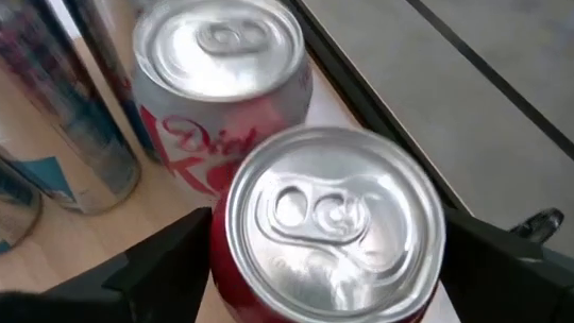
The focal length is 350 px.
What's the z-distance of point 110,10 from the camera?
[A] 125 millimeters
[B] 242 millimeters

A

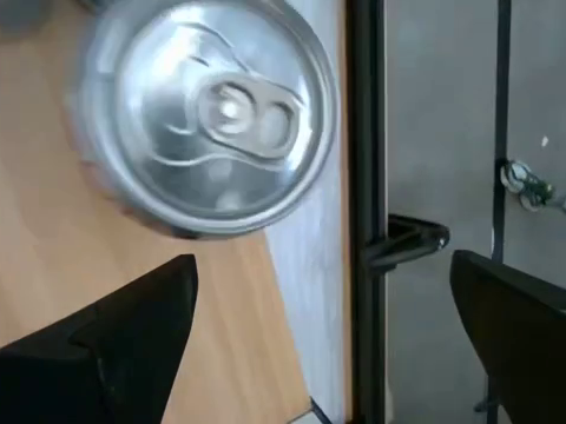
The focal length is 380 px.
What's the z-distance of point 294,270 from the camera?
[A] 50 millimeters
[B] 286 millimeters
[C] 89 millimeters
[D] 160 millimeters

B

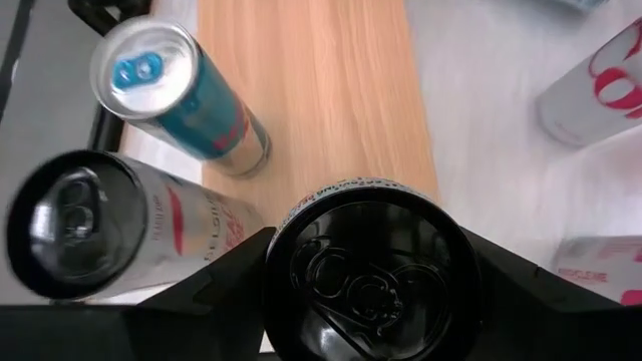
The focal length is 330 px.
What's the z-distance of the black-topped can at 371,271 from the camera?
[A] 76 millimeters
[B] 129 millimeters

A

